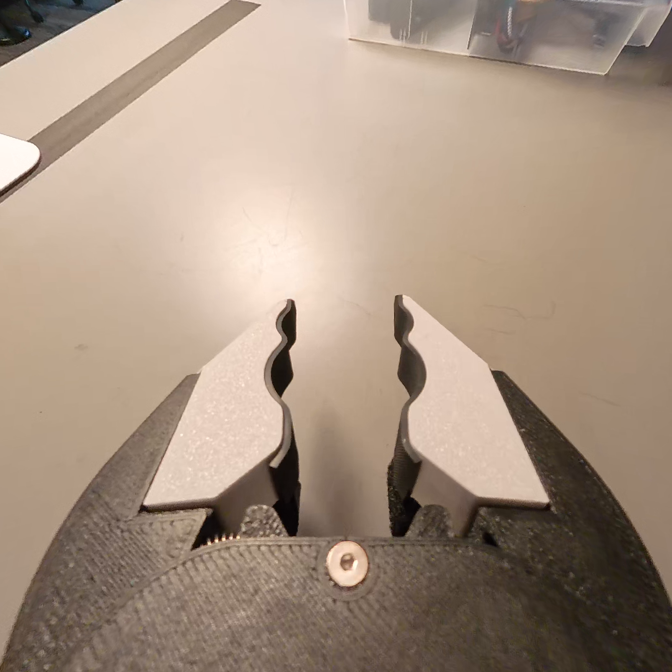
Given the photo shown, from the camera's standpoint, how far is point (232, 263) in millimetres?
225

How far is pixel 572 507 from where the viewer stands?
60 millimetres

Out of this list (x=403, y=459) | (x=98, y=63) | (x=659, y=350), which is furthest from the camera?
(x=98, y=63)

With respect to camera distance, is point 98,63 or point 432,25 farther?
point 98,63

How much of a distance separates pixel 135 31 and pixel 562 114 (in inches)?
19.09

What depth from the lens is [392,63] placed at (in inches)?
13.55

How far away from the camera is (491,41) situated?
1.063ft

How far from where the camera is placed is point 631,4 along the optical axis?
10.41 inches

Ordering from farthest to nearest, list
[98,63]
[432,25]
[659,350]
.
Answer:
[98,63] > [432,25] > [659,350]

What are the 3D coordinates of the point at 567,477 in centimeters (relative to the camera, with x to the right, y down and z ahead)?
(4.6, 2.8, 6.5)

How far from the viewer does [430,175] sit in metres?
0.257

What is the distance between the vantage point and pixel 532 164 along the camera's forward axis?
10.06 inches

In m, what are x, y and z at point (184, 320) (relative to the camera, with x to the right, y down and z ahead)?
(-0.090, -0.010, 0.205)

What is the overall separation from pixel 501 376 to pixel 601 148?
0.941 ft

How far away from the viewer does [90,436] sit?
17.4 cm

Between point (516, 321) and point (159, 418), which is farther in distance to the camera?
point (516, 321)

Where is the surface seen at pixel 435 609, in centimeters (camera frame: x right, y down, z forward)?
(1.4, 3.7, 4.5)

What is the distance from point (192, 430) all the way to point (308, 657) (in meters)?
0.050

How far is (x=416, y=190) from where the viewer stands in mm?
249

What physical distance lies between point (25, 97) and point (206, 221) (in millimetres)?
281

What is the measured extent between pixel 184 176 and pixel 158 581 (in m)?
0.291
